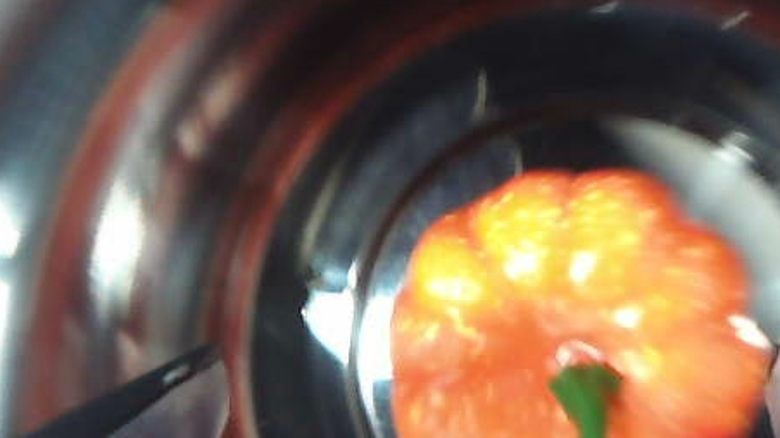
Reaching the curved green stem at pixel (x=585, y=400) means the fingers travel 15 millimetres to the right, 7 millimetres down and 0 millimetres forward.
